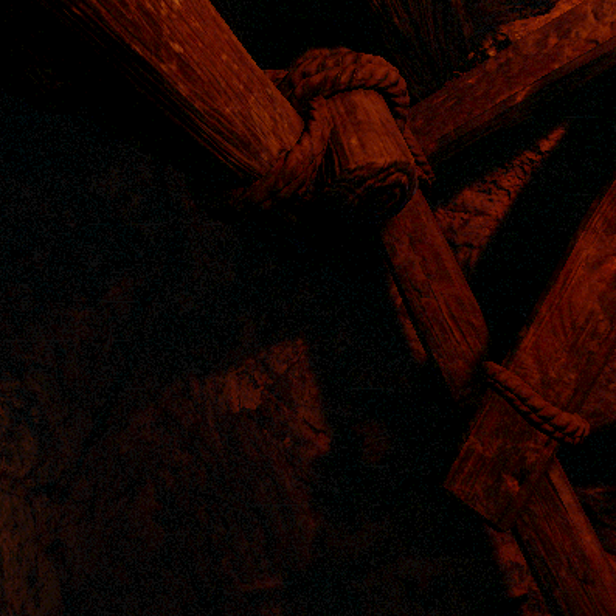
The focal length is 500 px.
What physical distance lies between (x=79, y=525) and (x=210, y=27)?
2.71 m

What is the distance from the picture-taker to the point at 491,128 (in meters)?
1.83

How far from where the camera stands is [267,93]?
1314mm

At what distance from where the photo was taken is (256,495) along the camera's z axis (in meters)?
2.24

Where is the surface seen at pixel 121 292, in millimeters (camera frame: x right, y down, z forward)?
(-1164, -96, 2945)

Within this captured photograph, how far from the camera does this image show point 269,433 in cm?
223

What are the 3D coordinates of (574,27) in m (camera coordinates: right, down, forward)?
(0.83, -0.89, 1.69)

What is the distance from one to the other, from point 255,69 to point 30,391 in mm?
2779

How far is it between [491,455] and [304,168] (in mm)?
905

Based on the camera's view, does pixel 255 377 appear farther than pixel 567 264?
Yes

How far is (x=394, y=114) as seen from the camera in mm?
1744

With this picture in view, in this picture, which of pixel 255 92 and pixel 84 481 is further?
pixel 84 481

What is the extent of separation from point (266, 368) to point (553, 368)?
125cm

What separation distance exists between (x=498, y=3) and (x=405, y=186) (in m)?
0.73

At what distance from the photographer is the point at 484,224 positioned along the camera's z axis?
214cm

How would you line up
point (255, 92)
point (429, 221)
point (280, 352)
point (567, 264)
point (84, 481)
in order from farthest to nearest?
point (84, 481) → point (280, 352) → point (429, 221) → point (567, 264) → point (255, 92)

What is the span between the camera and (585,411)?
1.60 meters

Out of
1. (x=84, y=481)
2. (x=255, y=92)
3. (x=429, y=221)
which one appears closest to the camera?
(x=255, y=92)

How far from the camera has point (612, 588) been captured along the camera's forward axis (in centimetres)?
132

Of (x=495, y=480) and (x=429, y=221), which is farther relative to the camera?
(x=429, y=221)

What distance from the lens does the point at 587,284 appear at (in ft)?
4.46

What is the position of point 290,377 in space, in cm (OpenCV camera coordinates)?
(-9, 31, 225)

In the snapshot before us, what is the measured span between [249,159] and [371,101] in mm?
507
